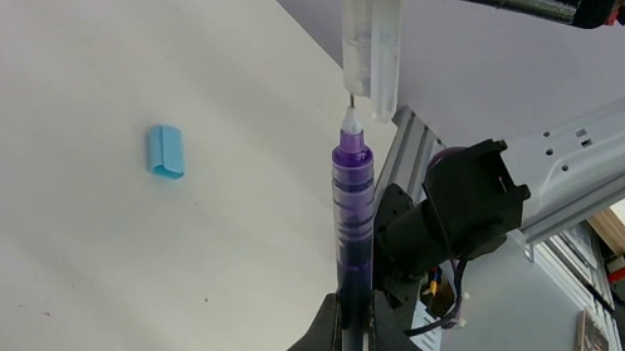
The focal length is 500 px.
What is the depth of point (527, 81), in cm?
68.0
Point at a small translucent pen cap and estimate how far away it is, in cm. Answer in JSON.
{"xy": [372, 10], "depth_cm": 8.4}
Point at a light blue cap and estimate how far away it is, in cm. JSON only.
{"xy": [166, 149], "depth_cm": 35.6}
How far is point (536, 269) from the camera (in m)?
0.779
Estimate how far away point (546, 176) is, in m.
0.401
